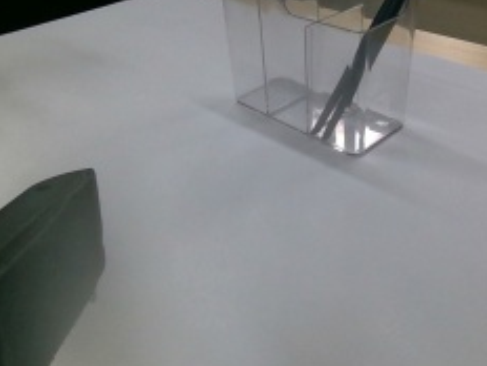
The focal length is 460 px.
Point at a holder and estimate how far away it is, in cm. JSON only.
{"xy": [315, 53], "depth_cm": 28.0}
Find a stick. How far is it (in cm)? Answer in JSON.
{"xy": [383, 15], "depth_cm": 27.8}
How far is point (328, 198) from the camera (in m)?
0.269
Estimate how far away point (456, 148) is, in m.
0.302
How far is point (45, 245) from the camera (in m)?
0.066
